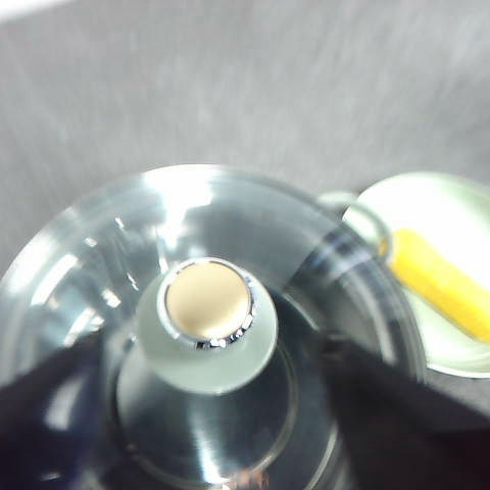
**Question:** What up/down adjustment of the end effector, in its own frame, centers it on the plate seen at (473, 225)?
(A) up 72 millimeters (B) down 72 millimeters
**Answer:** B

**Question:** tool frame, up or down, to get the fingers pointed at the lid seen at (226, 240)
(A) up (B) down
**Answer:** B

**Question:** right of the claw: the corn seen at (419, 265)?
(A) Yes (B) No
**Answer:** A

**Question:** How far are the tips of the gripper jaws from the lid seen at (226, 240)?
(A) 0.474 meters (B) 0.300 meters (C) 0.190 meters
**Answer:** C

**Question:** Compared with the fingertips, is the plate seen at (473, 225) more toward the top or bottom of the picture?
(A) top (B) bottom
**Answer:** A

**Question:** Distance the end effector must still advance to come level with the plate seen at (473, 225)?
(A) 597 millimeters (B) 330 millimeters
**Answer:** B

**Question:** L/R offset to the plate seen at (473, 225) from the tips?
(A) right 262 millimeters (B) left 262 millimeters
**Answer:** A

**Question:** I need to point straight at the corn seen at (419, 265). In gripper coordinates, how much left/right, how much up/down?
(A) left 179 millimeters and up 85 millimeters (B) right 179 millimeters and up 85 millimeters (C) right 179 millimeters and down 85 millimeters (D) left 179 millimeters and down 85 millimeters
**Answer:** C

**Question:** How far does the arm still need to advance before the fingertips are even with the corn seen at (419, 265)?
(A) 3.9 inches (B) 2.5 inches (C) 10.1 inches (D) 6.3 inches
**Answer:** C

